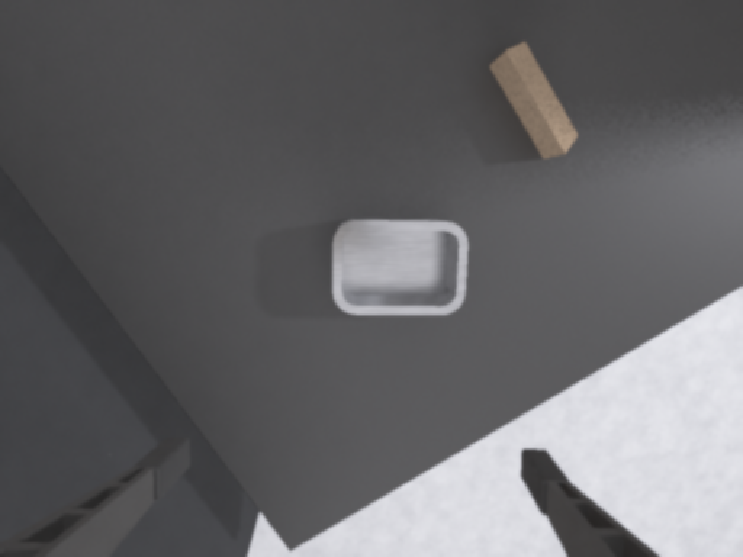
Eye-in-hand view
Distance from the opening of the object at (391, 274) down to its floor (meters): 0.043
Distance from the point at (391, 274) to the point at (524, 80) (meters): 0.198
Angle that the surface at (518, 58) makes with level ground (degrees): 47
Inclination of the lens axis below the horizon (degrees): 80
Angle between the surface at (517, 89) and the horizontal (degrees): 89
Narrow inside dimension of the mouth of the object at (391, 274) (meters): 0.064
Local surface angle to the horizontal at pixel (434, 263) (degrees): 0
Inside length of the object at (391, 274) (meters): 0.097
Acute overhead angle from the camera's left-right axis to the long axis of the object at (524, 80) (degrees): 56
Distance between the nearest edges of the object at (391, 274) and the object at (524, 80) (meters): 0.106
